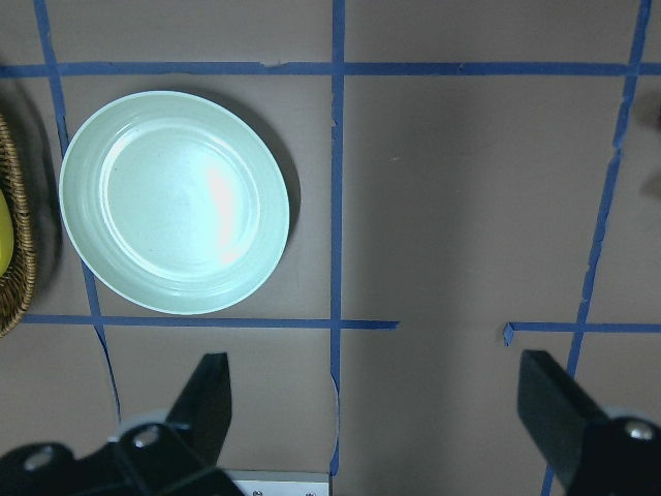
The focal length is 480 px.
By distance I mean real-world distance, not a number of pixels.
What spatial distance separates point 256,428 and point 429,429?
184mm

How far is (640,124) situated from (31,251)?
526 millimetres

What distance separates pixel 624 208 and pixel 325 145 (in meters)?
0.269

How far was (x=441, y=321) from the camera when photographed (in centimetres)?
46.9

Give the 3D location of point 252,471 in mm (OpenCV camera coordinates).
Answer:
(-96, 251, 538)

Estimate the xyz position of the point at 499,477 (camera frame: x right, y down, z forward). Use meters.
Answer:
(0.179, 0.257, 0.535)

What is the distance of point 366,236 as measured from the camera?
0.440 m

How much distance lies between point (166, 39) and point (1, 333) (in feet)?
0.998

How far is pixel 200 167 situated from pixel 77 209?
4.46 inches

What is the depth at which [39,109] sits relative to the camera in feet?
1.341

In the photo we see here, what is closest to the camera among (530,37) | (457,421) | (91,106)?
(530,37)

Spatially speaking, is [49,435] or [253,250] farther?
[49,435]

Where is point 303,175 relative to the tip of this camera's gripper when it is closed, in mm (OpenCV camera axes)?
(-42, -101, 263)

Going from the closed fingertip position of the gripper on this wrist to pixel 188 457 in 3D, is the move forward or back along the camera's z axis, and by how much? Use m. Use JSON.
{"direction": "back", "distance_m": 0.066}

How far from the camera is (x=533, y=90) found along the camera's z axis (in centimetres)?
39.3

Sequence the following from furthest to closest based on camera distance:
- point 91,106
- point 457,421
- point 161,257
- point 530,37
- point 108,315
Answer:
point 457,421
point 108,315
point 161,257
point 91,106
point 530,37

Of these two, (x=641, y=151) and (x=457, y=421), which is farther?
(x=457, y=421)

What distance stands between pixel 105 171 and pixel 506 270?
1.209 ft

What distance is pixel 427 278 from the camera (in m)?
0.453

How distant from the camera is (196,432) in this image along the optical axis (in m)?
0.111

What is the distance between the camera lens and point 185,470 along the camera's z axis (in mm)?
84

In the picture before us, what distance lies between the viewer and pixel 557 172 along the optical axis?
41.5 centimetres

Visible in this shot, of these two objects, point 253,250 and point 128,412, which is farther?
point 128,412

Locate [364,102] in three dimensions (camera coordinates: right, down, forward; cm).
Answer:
(2.1, -11.9, 40.0)

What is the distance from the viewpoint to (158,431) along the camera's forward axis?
0.102 metres

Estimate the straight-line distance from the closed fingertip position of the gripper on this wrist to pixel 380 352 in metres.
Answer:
0.331

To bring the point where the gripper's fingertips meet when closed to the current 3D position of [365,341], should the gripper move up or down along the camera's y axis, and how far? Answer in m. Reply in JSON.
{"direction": "down", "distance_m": 0.055}
